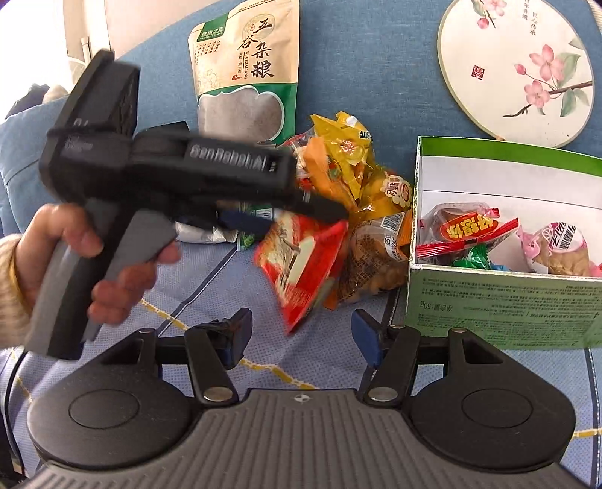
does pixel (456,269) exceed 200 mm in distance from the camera No
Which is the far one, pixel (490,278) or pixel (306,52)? Pixel (306,52)
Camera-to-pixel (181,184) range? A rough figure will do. 112 mm
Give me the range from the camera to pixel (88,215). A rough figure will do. 110 mm
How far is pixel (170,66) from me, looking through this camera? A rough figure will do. 398 mm
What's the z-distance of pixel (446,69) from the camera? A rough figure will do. 232 mm
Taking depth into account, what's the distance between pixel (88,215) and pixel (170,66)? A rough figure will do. 451 mm
